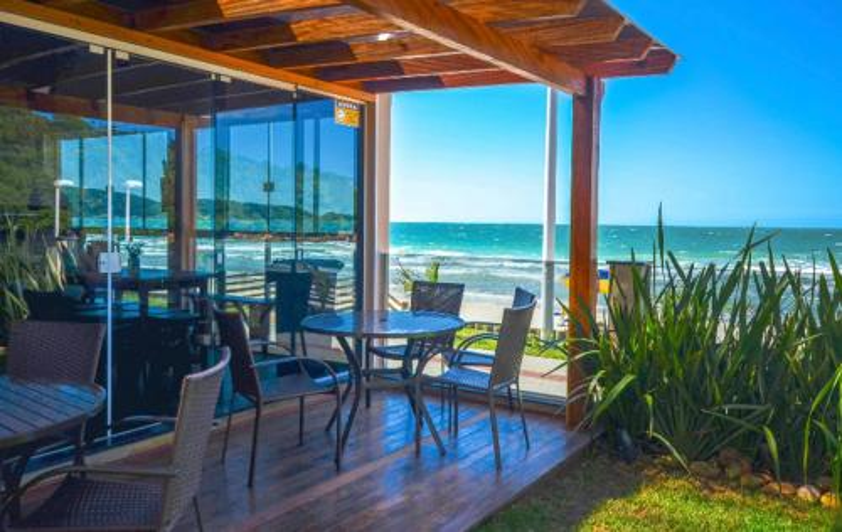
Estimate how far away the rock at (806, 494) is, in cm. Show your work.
Edges: (795, 491), (821, 495)
Physical size ~ 13.5 cm
Size in the image = sqrt((821 - 795)**2 + (495 - 491)**2) = 26 px
Focal length ~ 700 px
Depth = focal length * physical size / size in the image = 700 * 13.5 / 26 = 363.5 cm
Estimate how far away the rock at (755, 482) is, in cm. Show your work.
Edges: (740, 482), (767, 482)
Physical size ~ 15.0 cm
Size in the image = 767 - 740 = 27 px
Depth = focal length * physical size / size in the image = 700 * 15.0 / 27 = 388.9 cm
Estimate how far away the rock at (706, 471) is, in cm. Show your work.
Edges: (689, 468), (720, 471)
Physical size ~ 17.5 cm
Size in the image = sqrt((720 - 689)**2 + (471 - 468)**2) = 31 px
Depth = focal length * physical size / size in the image = 700 * 17.5 / 31 = 395.2 cm
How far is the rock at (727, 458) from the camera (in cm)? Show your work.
Edges: (715, 458), (742, 458)
Physical size ~ 15.5 cm
Size in the image = 742 - 715 = 27 px
Depth = focal length * physical size / size in the image = 700 * 15.5 / 27 = 401.9 cm
